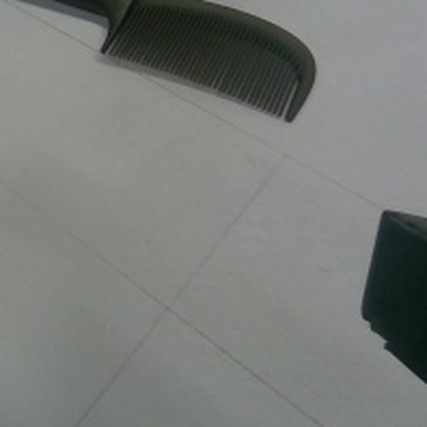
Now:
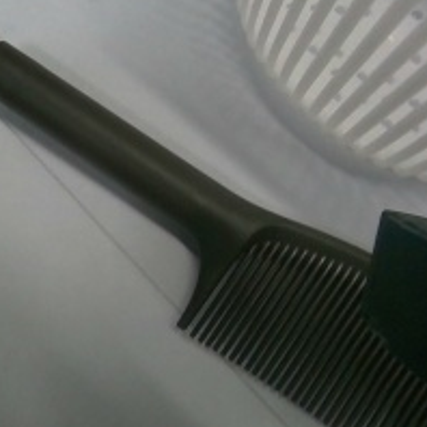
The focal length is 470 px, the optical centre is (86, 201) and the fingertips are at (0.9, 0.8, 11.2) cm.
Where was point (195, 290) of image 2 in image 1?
[106, 34]
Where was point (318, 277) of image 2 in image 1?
[179, 17]
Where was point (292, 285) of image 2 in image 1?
[163, 22]
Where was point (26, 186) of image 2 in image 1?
[5, 17]
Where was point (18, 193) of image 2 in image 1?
[0, 21]
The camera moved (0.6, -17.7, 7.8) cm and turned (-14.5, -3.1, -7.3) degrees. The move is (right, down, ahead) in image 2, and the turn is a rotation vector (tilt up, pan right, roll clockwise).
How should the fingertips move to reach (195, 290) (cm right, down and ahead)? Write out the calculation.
Same point in image 1: (106, 34)
Lens distortion: small
With the camera's turn undone = (106, 34) rotated by (14.5, 3.1, 7.3) degrees = (169, -111)
Disparity in y = -111 - 290 = -401 px
Pixels from centre = -111 - 201 = -312 px
Depth = (focal length * move down - pixels from centre * move ahead) / disparity = (470 * (-17.7) - (-312) * 7.8) / (-401) = (-8319 - (-2433.6)) / (-401) = -5885.4 / (-401) = 14.7 cm
Right of the camera = (x - centre x) * depth / focal length = (195 - 86) * 14.7 / 470 = 3.4 cm
Down from the camera = (y - centre y) * depth / focal length = (290 - 201) * 14.7 / 470 = 2.8 cm
From the fingertips = (right, down, depth) - fingertips = (3.4, 2.8, 14.7) - (0.9, 0.8, 11.2) = (2.5, 2.0, 3.5) cm
Between the fingers? no
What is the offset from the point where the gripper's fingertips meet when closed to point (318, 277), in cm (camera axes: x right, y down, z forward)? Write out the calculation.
Same point in image 1: (179, 17)
Lens distortion: small
With the camera's turn undone = (179, 17) rotated by (14.5, 3.1, 7.3) degrees = (256, -125)
Disparity in y = -125 - 277 = -402 px
Pixels from centre = -125 - 201 = -326 px
Depth = (focal length * move down - pixels from centre * move ahead) / disparity = (470 * (-17.7) - (-326) * 7.8) / (-402) = (-8319 - (-2542.8)) / (-402) = -5776.2 / (-402) = 14.4 cm
Right of the camera = (x - centre x) * depth / focal length = (318 - 86) * 14.4 / 470 = 7.1 cm
Down from the camera = (y - centre y) * depth / focal length = (277 - 201) * 14.4 / 470 = 2.3 cm
From the fingertips = (right, down, depth) - fingertips = (7.1, 2.3, 14.4) - (0.9, 0.8, 11.2) = (6.2, 1.5, 3.2) cm
Between the fingers? no
